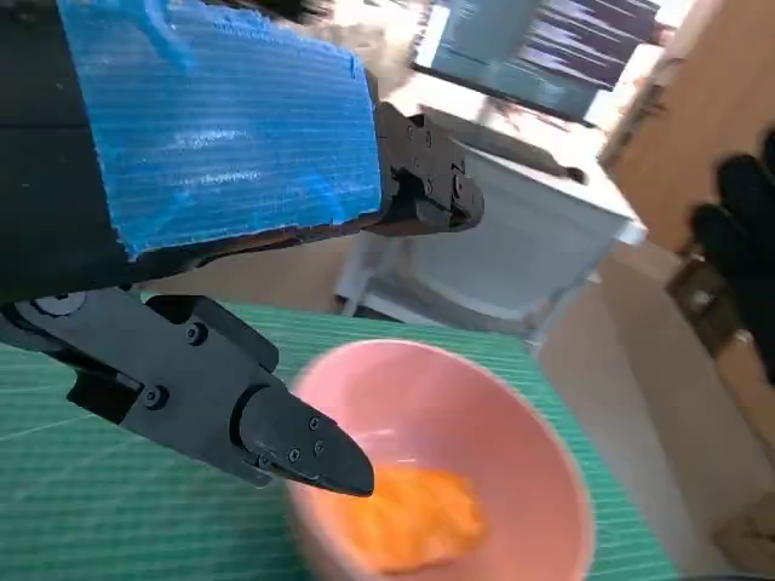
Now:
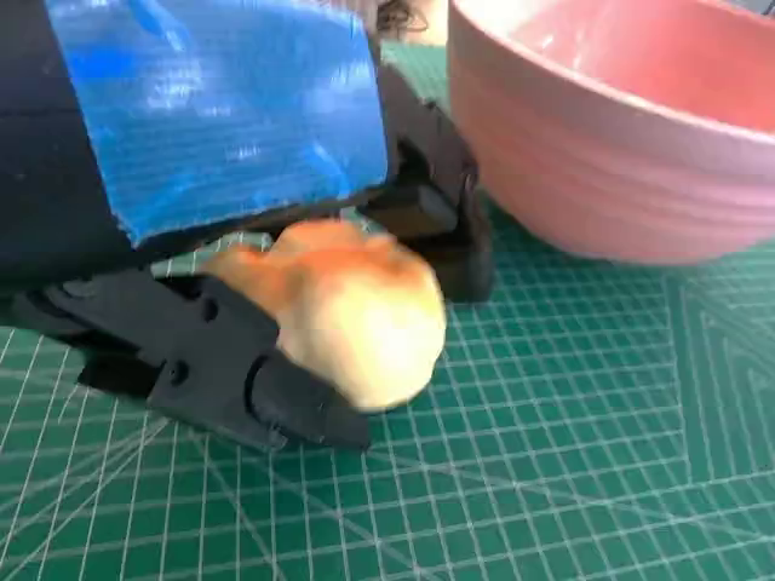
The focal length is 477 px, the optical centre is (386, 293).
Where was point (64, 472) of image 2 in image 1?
out of view
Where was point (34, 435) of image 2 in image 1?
out of view
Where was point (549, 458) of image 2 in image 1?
out of view
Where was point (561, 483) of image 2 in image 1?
out of view
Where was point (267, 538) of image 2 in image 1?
out of view
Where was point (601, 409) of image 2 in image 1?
out of view
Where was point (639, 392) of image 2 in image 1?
out of view
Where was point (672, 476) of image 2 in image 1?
out of view
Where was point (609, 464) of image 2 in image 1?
out of view
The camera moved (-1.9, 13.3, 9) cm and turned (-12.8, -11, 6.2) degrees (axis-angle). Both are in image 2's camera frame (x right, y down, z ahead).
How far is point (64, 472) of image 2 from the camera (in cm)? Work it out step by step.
Match in image 1: out of view, so can't triangulate
Depth by eye ≈ 13.5 cm
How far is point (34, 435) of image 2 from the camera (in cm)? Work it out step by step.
Match in image 1: out of view, so can't triangulate
Depth by eye ≈ 14.1 cm
